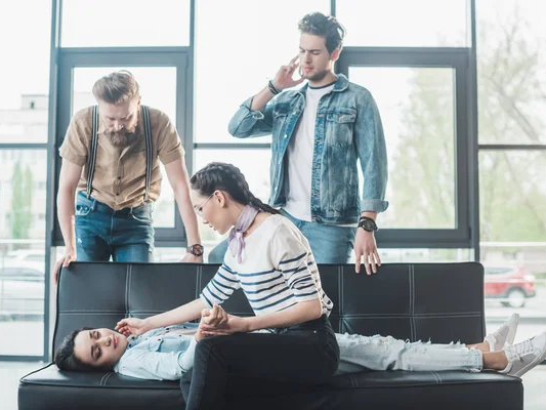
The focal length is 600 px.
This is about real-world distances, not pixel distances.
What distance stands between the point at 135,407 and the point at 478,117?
315 centimetres

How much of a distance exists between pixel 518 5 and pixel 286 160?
8.75 feet

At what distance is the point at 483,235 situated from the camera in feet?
13.4

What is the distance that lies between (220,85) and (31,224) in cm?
162

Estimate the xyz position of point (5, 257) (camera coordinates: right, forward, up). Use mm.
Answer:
(-1863, 4191, -368)

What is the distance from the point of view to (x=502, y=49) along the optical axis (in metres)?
4.18

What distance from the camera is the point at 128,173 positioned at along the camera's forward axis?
8.42 ft

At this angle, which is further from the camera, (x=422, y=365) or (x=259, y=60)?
(x=259, y=60)

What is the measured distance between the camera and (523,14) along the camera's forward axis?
13.9 ft

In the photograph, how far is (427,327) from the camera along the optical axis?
7.86 ft

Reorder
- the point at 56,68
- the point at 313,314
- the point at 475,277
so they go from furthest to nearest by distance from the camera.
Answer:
the point at 56,68 → the point at 475,277 → the point at 313,314

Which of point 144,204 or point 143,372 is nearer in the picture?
point 143,372

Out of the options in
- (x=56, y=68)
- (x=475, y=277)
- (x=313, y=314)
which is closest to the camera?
(x=313, y=314)

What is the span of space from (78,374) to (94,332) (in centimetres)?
18

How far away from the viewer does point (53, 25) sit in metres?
4.08

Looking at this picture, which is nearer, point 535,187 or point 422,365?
point 422,365

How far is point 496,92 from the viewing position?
4171 millimetres

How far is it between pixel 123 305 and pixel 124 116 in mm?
756

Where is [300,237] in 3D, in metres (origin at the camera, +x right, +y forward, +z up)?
(0.09, 1.90, -0.10)

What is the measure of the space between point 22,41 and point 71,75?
52 cm

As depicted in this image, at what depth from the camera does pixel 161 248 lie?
13.1ft

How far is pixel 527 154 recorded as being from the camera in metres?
4.18

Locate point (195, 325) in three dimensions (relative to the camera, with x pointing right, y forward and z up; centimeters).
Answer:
(-30, 235, -47)
